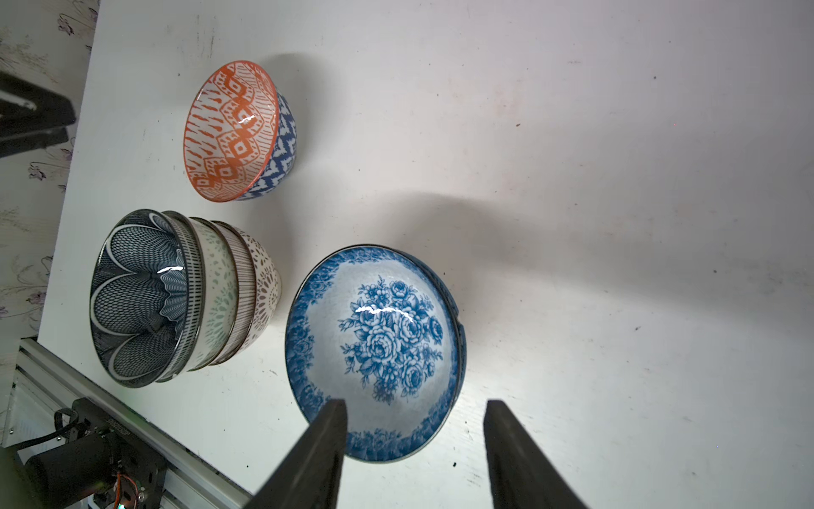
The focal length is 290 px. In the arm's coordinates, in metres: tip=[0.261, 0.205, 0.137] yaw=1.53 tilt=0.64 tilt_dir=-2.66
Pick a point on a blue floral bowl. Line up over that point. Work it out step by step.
Blue floral bowl: pixel (374, 344)
Spot straight below the gripper: (451, 363)
Error right in the picture ≈ -0.070 m
Error up in the picture ≈ -0.005 m (as if seen from straight overhead; perspective puts the point's pixel above the landing spot)
Picture right, in the arm's axes = (cos(yaw), sin(yaw)) = (cos(1.53), sin(1.53)) = (0.041, 0.999)
Picture up, in the arm's axes = (-sin(yaw), cos(yaw)) = (-0.999, 0.041)
Move = error right × picture right + error up × picture up = -0.070 × (0.041, 0.999) + (-0.005) × (-0.999, 0.041) = (0.002, -0.070) m
Target = tip + move = (0.261, 0.205) + (0.002, -0.070) = (0.263, 0.135) m
Distance to move = √(0.002² + (-0.070)²) = 0.070 m
Already lined up (within 0.02 m)? 0.070 ≥ 0.02, so no
